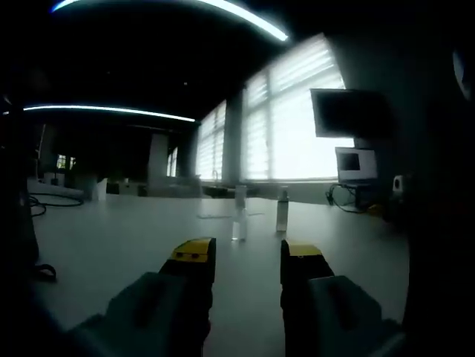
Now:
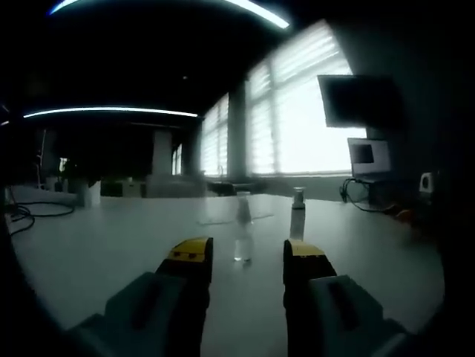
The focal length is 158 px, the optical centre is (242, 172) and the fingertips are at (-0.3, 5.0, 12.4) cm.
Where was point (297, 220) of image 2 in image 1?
[281, 211]
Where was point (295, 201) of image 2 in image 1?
[281, 196]
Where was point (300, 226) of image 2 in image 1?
[284, 216]
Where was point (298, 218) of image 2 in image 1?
[282, 209]
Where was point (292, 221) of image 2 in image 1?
[277, 213]
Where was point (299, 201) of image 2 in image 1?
[284, 196]
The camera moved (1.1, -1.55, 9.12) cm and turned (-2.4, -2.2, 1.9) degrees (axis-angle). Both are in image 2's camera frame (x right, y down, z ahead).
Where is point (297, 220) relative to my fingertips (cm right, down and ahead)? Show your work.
In image 1: (281, 211)
Lens distortion: too large to triangulate
Depth by eye ~ 29.9 cm
Right of the camera ~ 11.3 cm
Down from the camera ~ 9.9 cm
Offset = (right, down, depth) - fingertips = (11.3, 9.9, 29.9) - (-0.3, 5.0, 12.4) = (11.6, 4.9, 17.5) cm
Is that point where the fingertips would close? no
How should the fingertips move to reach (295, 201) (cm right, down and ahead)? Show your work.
In image 1: (281, 196)
Lens distortion: small
Corrected for the turn = (281, 196) rotated by (2.4, 2.2, -1.9) degrees = (288, 188)
Shift in y = 188 - 201 = -13 px
Pixels from centre = 188 - 172 = 16 px
Depth = (focal length * move down - pixels from centre * move ahead) / shift = (158 * (-1.55) - 16 * 9.12) / (-13) = (-244.9 - 145.92) / (-13) = -390.82 / (-13) = 30.1 cm
Right of the camera ~ 10.8 cm
Down from the camera ~ 5.8 cm
Offset = (right, down, depth) - fingertips = (10.8, 5.8, 30.1) - (-0.3, 5.0, 12.4) = (11.1, 0.8, 17.7) cm
Is that point where the fingertips would close? no
